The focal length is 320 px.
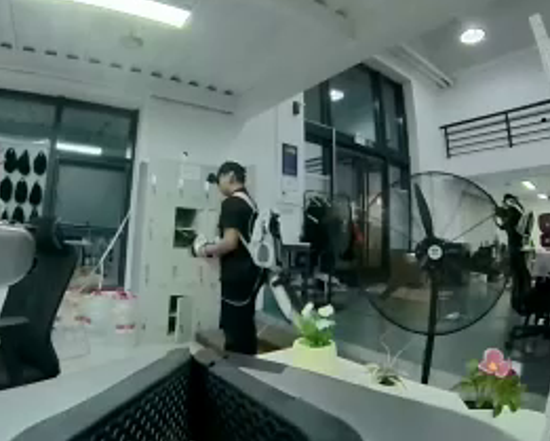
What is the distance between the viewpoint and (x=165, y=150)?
11.163ft

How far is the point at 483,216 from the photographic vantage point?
150.2 centimetres

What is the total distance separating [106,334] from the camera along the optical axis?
260.8 cm

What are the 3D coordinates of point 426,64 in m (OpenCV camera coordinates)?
(3.432, -3.276, 6.453)

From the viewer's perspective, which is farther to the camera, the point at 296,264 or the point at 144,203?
the point at 296,264

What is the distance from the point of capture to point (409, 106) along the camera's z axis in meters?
6.958

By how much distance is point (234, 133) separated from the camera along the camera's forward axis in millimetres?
3953

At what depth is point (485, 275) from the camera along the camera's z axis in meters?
1.478

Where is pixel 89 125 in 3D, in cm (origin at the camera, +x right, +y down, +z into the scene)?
(-209.6, -109.5, 312.5)

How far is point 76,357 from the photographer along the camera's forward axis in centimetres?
212.6

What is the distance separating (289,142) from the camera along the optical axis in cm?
451.3

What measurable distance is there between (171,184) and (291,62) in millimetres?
1762

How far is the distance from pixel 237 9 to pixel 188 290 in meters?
2.608

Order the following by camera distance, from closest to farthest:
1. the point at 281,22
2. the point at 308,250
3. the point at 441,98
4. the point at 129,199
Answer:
the point at 281,22
the point at 129,199
the point at 308,250
the point at 441,98

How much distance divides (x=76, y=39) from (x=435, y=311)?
11.547ft

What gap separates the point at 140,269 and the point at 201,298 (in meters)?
0.710

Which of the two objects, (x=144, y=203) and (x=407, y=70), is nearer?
(x=144, y=203)

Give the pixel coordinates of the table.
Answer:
[420, 393]
